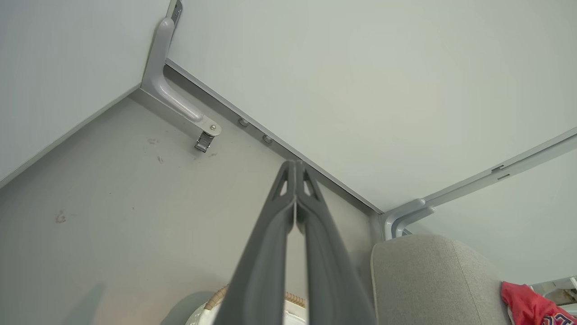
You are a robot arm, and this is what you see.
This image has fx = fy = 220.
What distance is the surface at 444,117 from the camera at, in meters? Roughly 0.575 meters.
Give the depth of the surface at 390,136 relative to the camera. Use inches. Maybe 25.3 inches.
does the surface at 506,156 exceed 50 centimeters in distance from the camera Yes.
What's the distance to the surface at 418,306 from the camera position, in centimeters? Roughly 46.5 centimeters from the viewpoint.
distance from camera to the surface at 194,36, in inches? I'd say 21.2 inches.
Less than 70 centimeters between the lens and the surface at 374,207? No.
